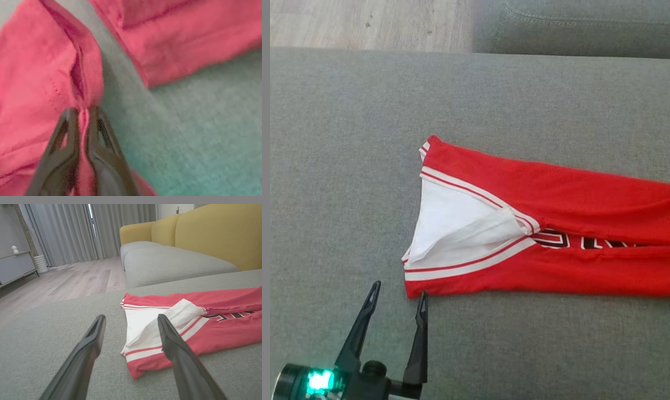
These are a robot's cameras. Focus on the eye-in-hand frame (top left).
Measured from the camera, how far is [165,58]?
13.0cm

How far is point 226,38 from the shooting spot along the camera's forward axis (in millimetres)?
124

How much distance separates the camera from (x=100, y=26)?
17.5 cm

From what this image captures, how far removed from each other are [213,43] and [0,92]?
10.6 cm

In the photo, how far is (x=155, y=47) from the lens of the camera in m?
0.13

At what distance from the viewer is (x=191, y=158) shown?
11.8 centimetres

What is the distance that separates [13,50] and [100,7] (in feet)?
0.17

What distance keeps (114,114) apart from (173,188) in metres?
0.04

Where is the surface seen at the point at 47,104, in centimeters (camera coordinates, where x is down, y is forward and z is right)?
(0.3, 11.3, -3.7)

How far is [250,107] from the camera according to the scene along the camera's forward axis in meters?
0.12

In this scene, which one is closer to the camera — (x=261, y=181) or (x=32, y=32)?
(x=261, y=181)

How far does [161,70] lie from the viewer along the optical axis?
0.13 m

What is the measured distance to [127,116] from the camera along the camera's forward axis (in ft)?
0.44

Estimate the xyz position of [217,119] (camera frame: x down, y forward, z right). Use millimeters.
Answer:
(10, 124, 37)

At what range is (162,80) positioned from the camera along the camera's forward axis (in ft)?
0.44

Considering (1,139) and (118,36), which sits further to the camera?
(118,36)

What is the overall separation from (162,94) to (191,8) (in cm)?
4.3

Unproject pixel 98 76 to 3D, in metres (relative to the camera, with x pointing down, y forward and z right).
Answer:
(-0.010, 0.123, -0.015)

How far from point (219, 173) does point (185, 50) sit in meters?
0.06
